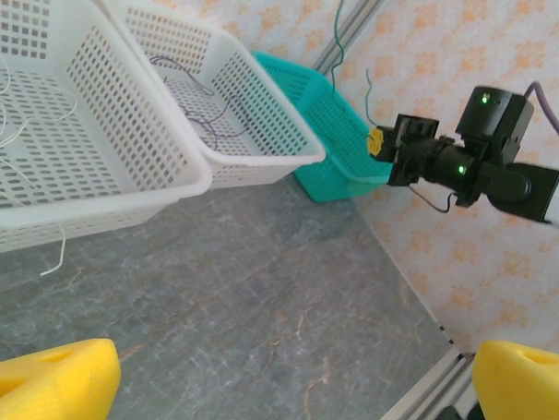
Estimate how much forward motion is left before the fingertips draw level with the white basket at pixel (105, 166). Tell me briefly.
0.359 metres in the pointing direction.
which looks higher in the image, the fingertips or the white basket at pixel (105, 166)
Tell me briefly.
The white basket at pixel (105, 166) is higher in the image.
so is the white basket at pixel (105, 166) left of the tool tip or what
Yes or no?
yes
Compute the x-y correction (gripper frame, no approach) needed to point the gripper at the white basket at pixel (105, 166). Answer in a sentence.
It's 0.236 metres left and 0.060 metres down.
